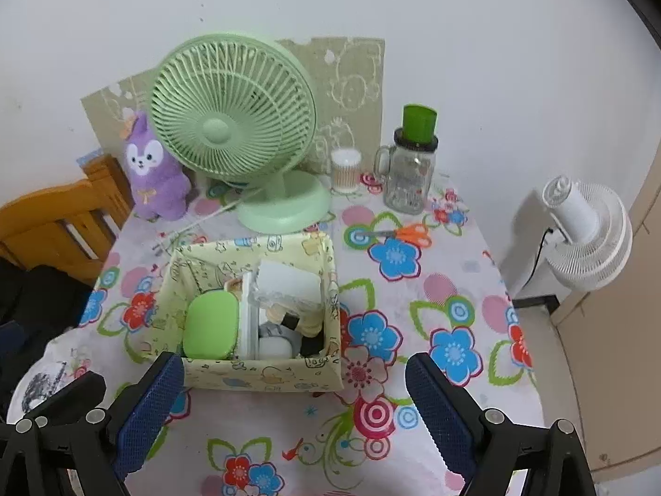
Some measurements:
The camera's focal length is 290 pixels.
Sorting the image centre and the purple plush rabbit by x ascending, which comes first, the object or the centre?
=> The object.
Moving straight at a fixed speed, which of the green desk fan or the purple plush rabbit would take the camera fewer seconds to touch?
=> The green desk fan.
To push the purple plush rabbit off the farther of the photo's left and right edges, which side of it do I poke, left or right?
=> Left.
